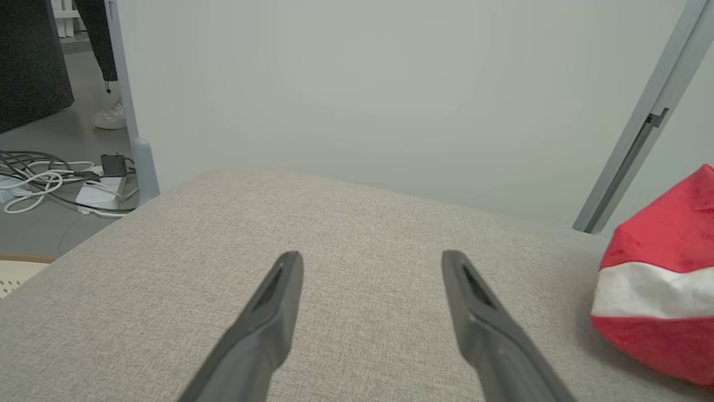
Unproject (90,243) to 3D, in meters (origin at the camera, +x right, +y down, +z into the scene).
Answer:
(-0.229, 0.037, 0.310)

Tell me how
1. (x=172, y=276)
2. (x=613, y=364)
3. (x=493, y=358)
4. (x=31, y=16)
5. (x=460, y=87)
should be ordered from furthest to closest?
(x=31, y=16), (x=460, y=87), (x=172, y=276), (x=613, y=364), (x=493, y=358)

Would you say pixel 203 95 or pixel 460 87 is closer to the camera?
pixel 460 87

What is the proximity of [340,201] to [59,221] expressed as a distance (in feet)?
3.185

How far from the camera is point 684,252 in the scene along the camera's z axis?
0.220 metres

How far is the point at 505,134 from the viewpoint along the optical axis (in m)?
0.649

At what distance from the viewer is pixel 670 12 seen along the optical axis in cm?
51.0

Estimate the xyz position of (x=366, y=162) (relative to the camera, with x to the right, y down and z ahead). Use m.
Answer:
(0.020, -0.079, 0.733)

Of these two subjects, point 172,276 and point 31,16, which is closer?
point 172,276

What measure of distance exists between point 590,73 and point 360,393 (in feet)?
2.084

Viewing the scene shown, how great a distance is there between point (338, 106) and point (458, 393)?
1.910ft

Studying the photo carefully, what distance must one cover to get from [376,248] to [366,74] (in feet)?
1.413

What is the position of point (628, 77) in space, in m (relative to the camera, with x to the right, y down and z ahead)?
(0.460, -0.210, 0.563)

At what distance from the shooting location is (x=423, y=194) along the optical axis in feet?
2.420

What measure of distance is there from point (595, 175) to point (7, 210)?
4.811 feet

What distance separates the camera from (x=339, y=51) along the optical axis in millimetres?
646

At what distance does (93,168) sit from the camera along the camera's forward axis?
1219 mm

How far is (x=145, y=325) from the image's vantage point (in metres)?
0.229

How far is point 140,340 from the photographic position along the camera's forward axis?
0.218m

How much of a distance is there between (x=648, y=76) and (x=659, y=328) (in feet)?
1.821

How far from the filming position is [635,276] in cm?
21.4

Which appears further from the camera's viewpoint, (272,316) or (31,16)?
(31,16)

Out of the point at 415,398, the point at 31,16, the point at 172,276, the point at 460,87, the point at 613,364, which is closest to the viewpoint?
the point at 415,398
